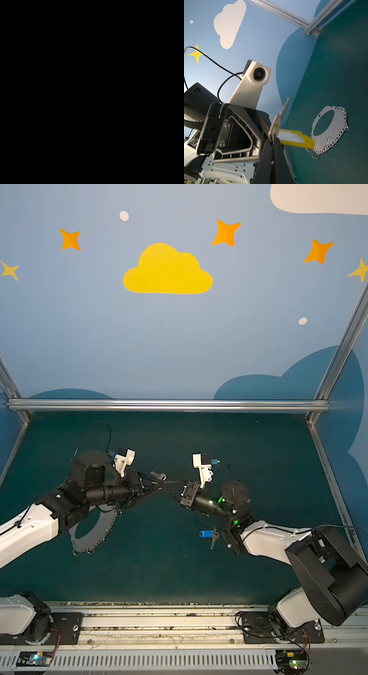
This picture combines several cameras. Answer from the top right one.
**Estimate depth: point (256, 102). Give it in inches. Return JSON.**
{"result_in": 6.7}

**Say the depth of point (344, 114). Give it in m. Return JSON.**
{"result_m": 0.305}

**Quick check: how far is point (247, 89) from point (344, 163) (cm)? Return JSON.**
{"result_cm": 28.3}

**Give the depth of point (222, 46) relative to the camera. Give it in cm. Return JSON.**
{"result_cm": 63.8}

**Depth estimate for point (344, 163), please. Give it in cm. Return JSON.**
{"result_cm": 26.6}

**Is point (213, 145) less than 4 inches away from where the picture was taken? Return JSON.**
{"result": false}

